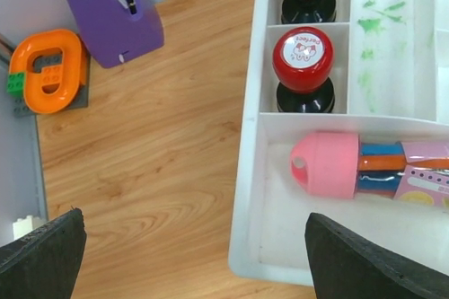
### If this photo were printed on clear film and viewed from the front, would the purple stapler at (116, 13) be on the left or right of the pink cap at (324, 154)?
left

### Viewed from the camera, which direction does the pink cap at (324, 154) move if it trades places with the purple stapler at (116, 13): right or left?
left

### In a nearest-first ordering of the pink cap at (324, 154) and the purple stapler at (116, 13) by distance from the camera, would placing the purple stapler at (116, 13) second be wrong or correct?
correct

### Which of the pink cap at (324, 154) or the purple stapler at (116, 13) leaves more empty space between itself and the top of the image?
the pink cap

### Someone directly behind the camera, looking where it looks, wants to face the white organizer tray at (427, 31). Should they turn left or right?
right

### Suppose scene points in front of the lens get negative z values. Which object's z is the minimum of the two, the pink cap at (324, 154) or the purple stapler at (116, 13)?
the purple stapler

